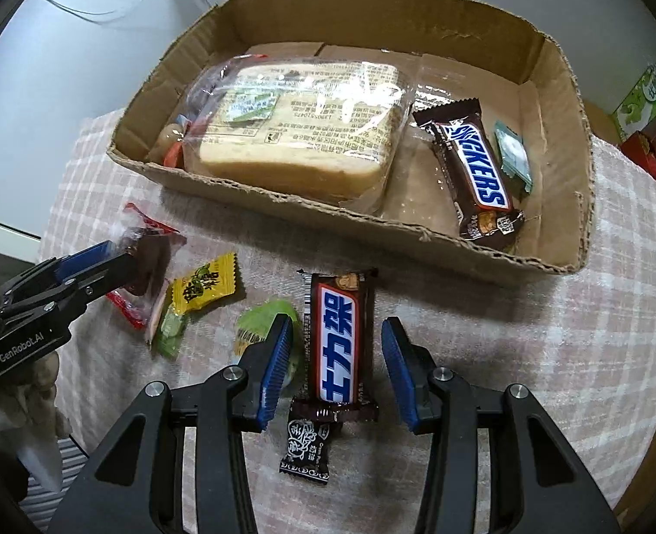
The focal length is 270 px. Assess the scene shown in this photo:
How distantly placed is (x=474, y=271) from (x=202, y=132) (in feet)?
0.527

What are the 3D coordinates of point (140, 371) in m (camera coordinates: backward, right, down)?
(-0.154, -0.142, 0.081)

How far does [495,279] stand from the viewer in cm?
10.8

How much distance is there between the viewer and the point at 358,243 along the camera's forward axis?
0.140 meters

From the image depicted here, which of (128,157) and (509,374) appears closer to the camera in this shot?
(509,374)

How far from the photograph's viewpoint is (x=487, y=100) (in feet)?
0.425

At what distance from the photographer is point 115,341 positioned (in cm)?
16.4

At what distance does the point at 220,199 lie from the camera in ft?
0.466

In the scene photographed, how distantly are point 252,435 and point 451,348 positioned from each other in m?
0.124

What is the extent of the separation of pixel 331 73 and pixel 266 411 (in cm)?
15.4

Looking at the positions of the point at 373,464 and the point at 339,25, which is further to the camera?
the point at 339,25

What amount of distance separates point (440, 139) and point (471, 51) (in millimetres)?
99

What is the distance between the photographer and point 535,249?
0.095m

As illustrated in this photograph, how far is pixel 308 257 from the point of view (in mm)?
144

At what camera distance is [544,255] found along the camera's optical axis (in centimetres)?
8.5

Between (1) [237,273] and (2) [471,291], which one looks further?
(1) [237,273]

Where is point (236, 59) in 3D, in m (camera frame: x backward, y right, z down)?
(-0.137, -0.065, -0.144)

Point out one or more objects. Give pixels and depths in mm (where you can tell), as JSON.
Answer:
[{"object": "green jelly cup", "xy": [263, 324]}, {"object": "teal sachet", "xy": [513, 154], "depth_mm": 111}, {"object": "yellow candy", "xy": [205, 285], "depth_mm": 143}, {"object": "bread packet", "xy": [298, 133], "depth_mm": 105}, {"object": "cardboard box", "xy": [376, 232]}, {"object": "small black candy", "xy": [307, 445], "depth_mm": 118}]
